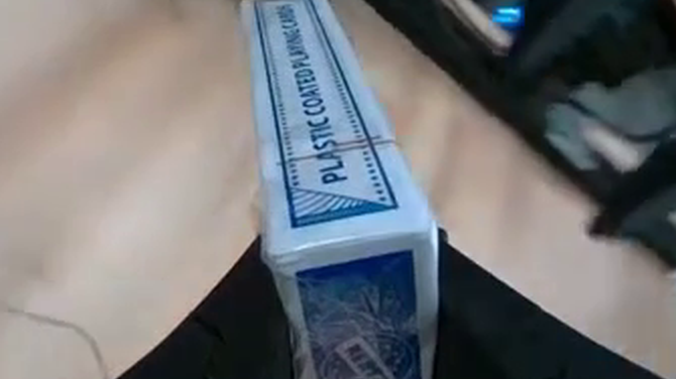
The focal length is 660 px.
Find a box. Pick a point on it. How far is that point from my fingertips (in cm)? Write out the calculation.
Where the fingertips would meet: at (358, 267), depth: about 10.9 cm
Box: at (350, 228), depth: about 7.6 cm
Ahead = object depth - fingertip depth = 7.6 - 10.9 = -3.3 cm
Right of the fingertips: about -0.4 cm
Down from the fingertips: about -1.0 cm
Straight-line distance = sqrt(ahead^2 + right^2 + down^2) = sqrt((-3.3)^2 + (-0.4)^2 + (-1.0)^2) = 3.5 cm
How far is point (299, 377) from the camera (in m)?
0.08
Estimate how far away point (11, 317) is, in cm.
25.2
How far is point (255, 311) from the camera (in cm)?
7.6
